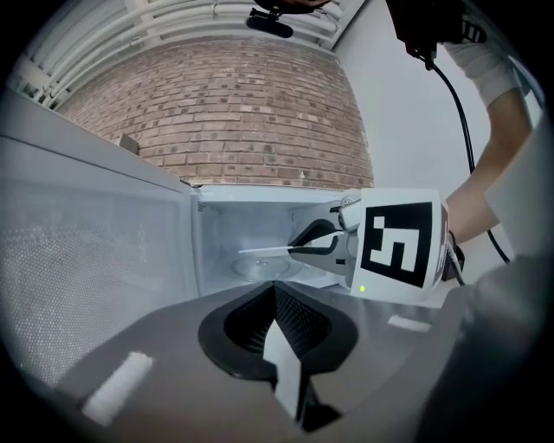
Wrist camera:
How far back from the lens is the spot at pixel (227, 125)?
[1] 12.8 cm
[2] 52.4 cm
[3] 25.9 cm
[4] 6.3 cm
[2] 52.4 cm
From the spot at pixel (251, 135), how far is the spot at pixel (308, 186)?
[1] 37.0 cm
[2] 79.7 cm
[1] 37.0 cm
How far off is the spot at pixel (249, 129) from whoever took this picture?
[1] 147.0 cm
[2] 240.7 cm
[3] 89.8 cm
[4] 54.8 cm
[4] 54.8 cm
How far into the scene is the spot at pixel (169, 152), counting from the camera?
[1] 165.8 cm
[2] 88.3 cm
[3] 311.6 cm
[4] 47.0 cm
[4] 47.0 cm
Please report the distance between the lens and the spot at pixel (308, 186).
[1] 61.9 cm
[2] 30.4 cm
[1] 61.9 cm
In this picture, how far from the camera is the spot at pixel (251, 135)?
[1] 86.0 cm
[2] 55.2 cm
[2] 55.2 cm
